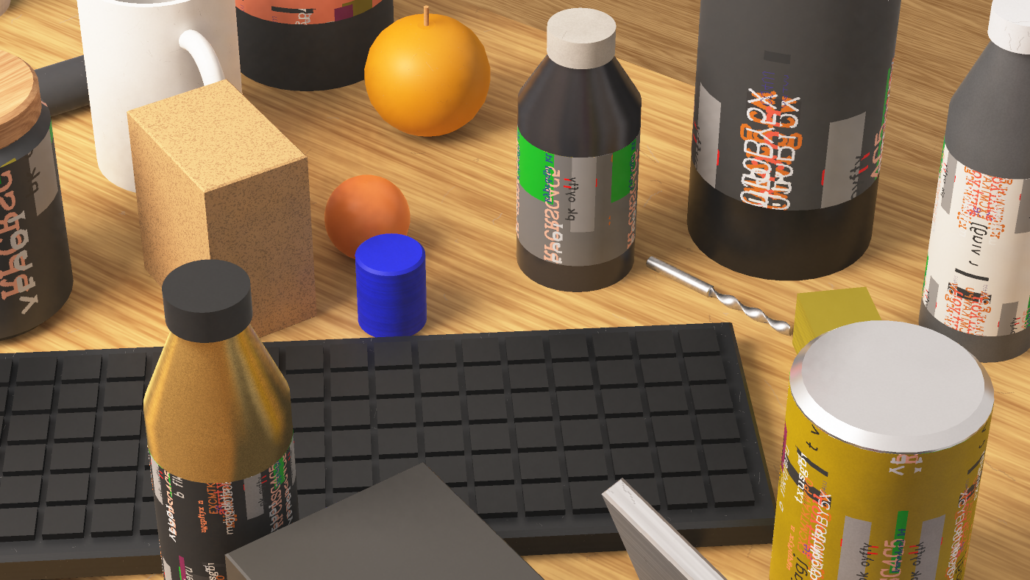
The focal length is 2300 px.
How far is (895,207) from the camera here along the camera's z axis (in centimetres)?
110.8

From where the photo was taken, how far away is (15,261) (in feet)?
3.265

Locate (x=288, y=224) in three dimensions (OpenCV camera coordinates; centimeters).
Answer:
(-9.9, -2.8, 99.8)

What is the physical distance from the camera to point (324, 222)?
109.5cm

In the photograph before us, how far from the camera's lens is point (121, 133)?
109.5 centimetres

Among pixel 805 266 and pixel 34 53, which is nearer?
pixel 805 266

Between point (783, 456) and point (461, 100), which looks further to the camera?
point (461, 100)

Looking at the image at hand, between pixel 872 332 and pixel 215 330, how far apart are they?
0.810 feet

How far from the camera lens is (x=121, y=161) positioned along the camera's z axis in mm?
1106

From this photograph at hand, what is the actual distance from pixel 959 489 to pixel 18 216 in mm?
418

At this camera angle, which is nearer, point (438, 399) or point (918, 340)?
point (918, 340)

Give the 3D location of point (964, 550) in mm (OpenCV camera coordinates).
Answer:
(169, 97, 861)

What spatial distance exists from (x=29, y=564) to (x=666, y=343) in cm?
28.7

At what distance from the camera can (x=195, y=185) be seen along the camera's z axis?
0.968 m

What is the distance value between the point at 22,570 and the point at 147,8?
28.3 cm

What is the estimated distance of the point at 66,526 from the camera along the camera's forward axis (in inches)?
35.55

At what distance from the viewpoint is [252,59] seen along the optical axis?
1187 millimetres
